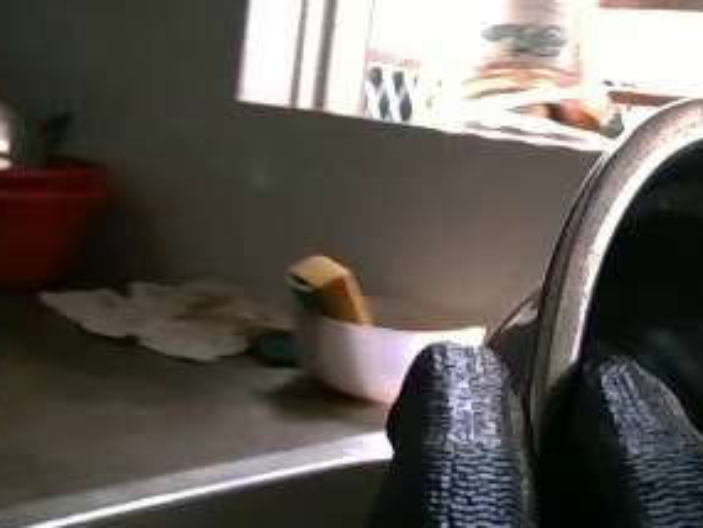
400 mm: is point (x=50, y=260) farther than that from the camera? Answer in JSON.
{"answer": true}

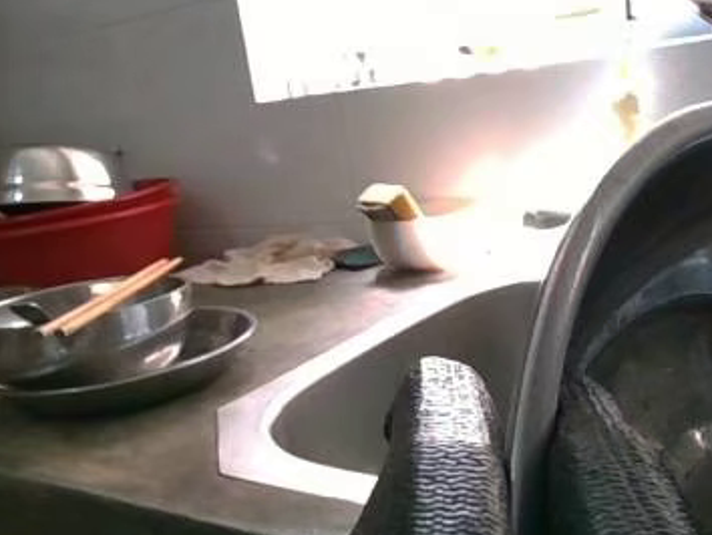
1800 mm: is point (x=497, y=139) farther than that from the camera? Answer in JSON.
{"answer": false}

